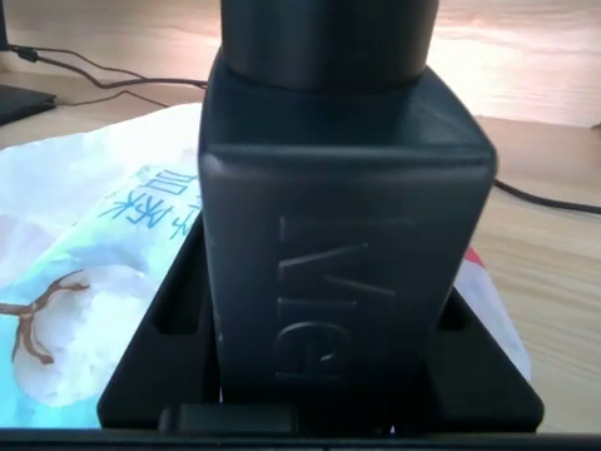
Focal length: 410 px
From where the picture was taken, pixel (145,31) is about 580 mm away.
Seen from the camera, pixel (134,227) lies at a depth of 158 mm.
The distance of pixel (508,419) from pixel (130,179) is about 183 mm.
